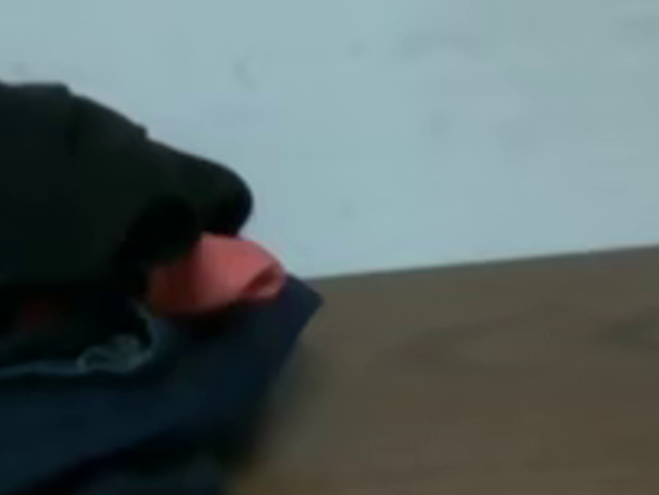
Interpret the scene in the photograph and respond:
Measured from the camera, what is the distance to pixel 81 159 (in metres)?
0.428

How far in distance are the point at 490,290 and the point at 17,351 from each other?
313mm

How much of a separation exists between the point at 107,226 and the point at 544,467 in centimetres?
22.0

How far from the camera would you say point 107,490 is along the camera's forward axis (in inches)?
15.13

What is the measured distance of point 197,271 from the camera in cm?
43.9

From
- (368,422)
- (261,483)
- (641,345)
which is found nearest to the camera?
(261,483)

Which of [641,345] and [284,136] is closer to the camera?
[641,345]

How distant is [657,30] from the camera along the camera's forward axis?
1.938ft

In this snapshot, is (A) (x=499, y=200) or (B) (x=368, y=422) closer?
(B) (x=368, y=422)

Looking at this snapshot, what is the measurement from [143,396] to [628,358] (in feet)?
0.878

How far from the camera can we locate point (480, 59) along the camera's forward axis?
0.593 metres

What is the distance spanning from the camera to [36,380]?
0.379m

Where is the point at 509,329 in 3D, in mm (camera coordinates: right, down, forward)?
(100, 45, 575)

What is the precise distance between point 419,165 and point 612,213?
12.6 centimetres

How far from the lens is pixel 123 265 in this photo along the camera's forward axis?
377 millimetres

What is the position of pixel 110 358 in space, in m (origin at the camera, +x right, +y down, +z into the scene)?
(-0.078, 0.040, 0.387)

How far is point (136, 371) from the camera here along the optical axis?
1.271 ft

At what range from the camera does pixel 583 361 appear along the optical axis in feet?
1.766

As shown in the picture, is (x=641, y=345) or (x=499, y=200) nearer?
(x=641, y=345)

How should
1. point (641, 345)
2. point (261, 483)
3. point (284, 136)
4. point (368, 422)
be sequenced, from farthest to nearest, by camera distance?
point (284, 136), point (641, 345), point (368, 422), point (261, 483)

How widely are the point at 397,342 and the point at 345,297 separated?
0.062 meters

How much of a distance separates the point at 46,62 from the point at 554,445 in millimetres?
340

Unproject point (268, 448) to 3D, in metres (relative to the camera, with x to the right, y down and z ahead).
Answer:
(-0.027, 0.093, 0.494)
